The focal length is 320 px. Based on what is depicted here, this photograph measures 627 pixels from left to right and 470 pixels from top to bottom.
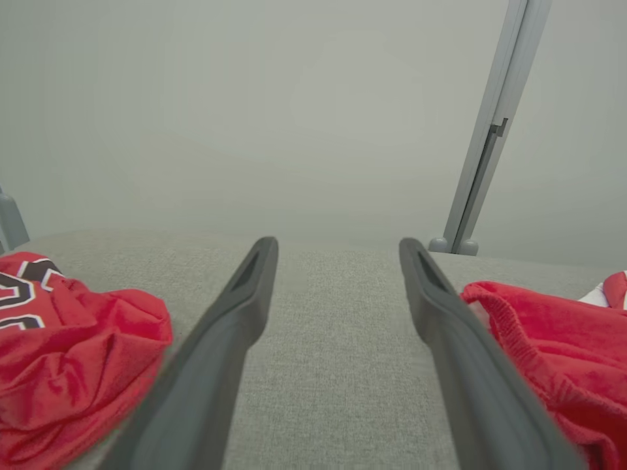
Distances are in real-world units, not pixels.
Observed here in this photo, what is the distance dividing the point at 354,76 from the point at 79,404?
21.77 inches

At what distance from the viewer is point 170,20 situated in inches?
21.11

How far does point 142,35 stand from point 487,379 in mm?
699

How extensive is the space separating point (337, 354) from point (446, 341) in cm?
18.0

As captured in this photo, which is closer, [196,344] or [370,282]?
[196,344]

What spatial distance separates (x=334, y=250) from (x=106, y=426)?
0.259 m

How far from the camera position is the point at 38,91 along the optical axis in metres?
0.622

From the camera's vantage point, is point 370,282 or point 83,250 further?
point 83,250

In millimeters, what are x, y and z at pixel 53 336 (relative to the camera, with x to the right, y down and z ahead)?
(-142, 56, 185)

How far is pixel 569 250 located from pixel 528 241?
0.336ft

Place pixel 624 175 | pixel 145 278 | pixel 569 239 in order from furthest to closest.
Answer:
1. pixel 569 239
2. pixel 624 175
3. pixel 145 278

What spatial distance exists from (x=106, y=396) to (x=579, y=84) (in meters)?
0.753

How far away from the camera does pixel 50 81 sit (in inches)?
24.08

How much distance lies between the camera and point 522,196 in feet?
1.998

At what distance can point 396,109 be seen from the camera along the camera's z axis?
0.559 metres

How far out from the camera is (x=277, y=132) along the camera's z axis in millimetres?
606

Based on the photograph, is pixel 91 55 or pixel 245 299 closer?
pixel 245 299

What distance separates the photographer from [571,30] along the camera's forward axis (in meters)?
0.460

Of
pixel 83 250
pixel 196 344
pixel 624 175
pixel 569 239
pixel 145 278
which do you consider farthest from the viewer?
pixel 569 239

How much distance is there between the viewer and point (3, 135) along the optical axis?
2.225 feet

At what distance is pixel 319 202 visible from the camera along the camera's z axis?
666 mm

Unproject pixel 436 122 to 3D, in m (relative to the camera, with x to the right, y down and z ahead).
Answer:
(0.226, -0.208, 0.559)

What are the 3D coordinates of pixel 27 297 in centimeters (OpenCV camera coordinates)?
(-18.4, 4.0, 21.7)
